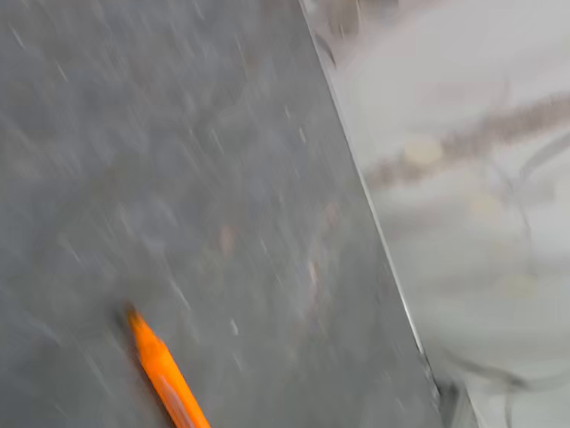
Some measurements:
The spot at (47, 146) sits 9.9 inches from the camera.
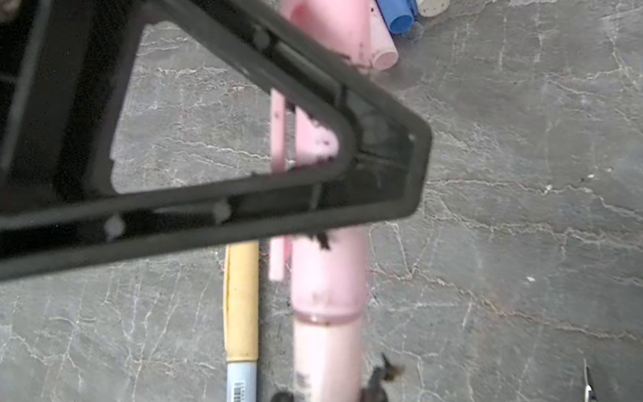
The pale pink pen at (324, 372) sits 3.6 inches from the camera.
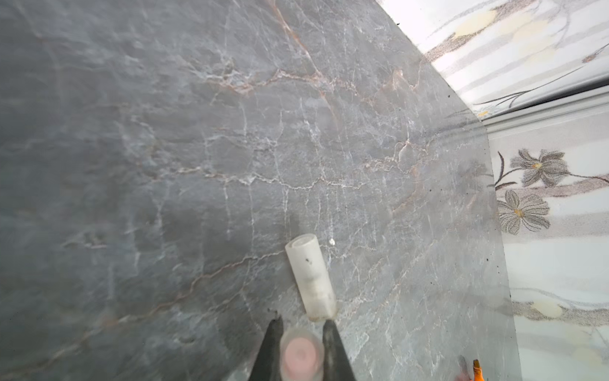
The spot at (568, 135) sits 21.5 inches from the camera.
